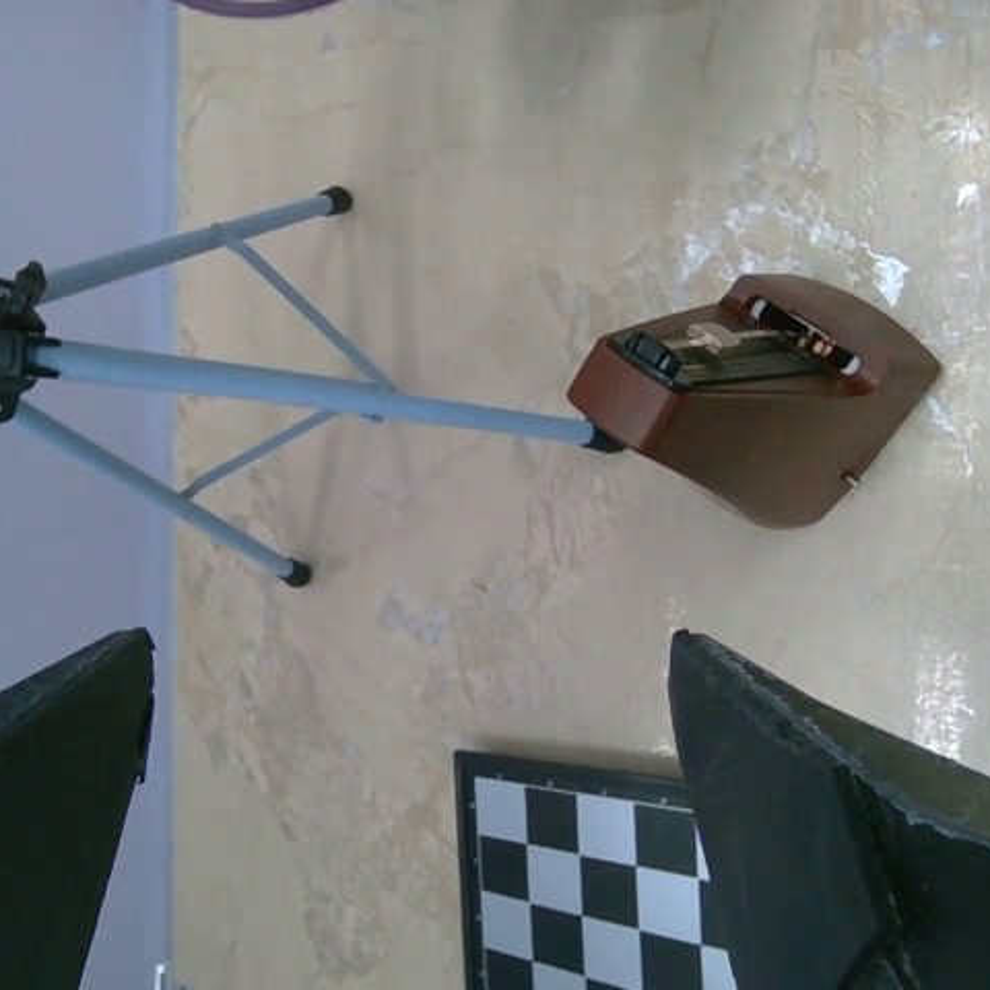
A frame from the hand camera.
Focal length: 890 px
Operator: how far from the brown metronome at (760, 390) are the gripper tips right now
Use a full sentence.
Robot: The distance from the fingertips to the brown metronome at (760, 390) is 22.1 centimeters.
Operator: With respect to the gripper, is the chessboard at (584, 871) located on the left or on the right? Use a full sentence.
Robot: From the hand's current position, the chessboard at (584, 871) is to the right.
Operator: Along the direction of approach, how far does the chessboard at (584, 871) lie ahead of the tips? Use a full sentence.
Robot: The remaining forward travel before the fingers are even with the chessboard at (584, 871) is 10.0 centimeters.
